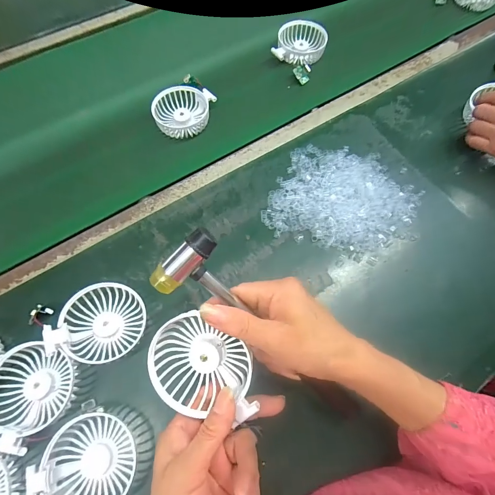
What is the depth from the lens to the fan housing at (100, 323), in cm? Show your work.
Opposite edges: (42, 327), (145, 327)
Real size across the view ≈ 11.9 cm
Apparent size = 145 - 42 = 103 px
Focal length ≈ 300 px
Depth = focal length × real size / apparent size = 300 × 11.9 / 103 = 34.7 cm
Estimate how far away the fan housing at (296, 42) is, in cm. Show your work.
Opposite edges: (271, 48), (325, 48)
Real size across the view ≈ 9.9 cm
Apparent size = 325 - 271 = 54 px
Depth = focal length × real size / apparent size = 300 × 9.9 / 54 = 55.0 cm
